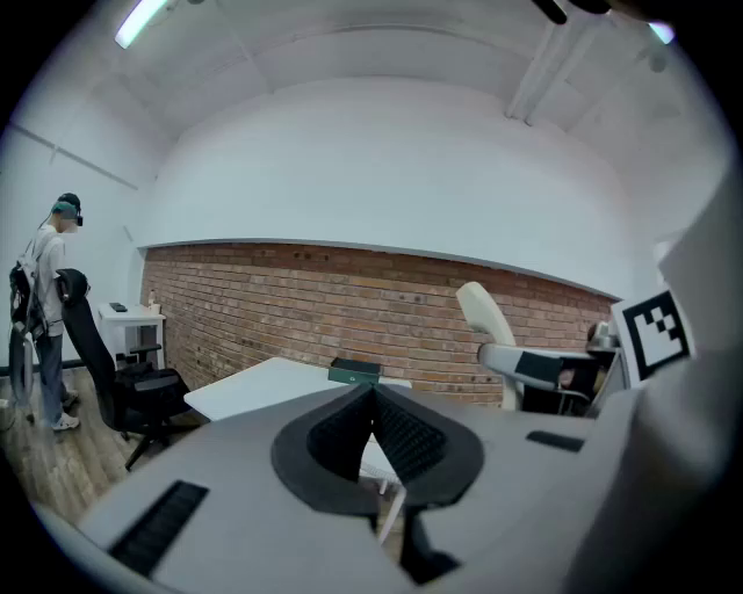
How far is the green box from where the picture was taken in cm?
approx. 78.8 centimeters
